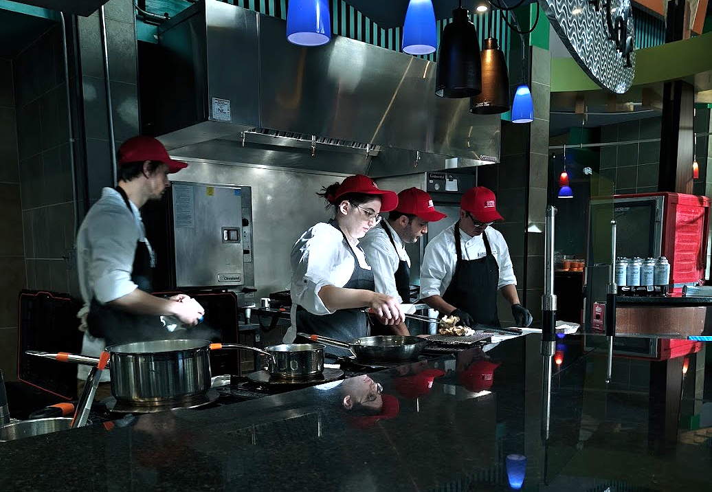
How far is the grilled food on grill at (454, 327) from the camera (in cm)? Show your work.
Edge pixels: (438, 328), (475, 331)
Physical span ≈ 15.9 cm
Span in pixels = √((475 − 438)² + (331 − 328)²) = 37 px
Focal length ≈ 540 px
Distance from the camera = focal length × physical span / span in pixels = 540 × 15.9 / 37 = 232.1 cm
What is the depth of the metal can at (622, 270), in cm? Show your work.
Edge pixels: (622, 257), (620, 287)
Physical span ≈ 21.9 cm
Span in pixels = √((622 − 620)² + (287 − 257)²) = 30 px
Distance from the camera = focal length × physical span / span in pixels = 540 × 21.9 / 30 = 394.2 cm
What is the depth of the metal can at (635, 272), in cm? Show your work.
Edge pixels: (635, 257), (633, 287)
Physical span ≈ 22.3 cm
Span in pixels = √((635 − 633)² + (287 − 257)²) = 30 px
Distance from the camera = focal length × physical span / span in pixels = 540 × 22.3 / 30 = 401.4 cm
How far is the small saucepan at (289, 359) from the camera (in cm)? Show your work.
Edge pixels: (256, 352), (324, 352)
Physical span ≈ 17.9 cm
Span in pixels = 324 − 256 = 68 px
Distance from the camera = focal length × physical span / span in pixels = 540 × 17.9 / 68 = 142.1 cm
